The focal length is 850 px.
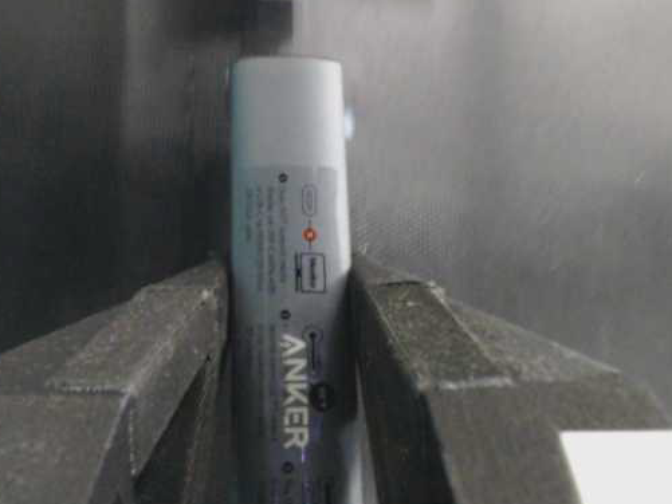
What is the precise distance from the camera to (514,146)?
187 mm

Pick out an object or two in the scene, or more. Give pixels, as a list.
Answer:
- grey bar (289, 259)

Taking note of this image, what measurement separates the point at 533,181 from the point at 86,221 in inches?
3.72

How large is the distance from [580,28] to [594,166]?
3.2 cm

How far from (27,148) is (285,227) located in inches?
2.20

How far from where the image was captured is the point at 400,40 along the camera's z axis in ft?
0.605

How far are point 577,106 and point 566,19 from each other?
0.066 ft

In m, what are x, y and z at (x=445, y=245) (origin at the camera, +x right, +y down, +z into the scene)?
(0.023, -0.001, 0.181)

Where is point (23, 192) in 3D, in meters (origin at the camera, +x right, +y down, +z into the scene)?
(-0.060, -0.011, 0.162)

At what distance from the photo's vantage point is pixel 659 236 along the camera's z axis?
191 mm

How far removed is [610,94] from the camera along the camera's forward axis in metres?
0.193

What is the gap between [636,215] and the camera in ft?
0.626

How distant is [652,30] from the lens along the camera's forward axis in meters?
0.197

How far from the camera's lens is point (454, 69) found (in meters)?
0.186

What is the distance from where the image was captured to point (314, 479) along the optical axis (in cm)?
14.0
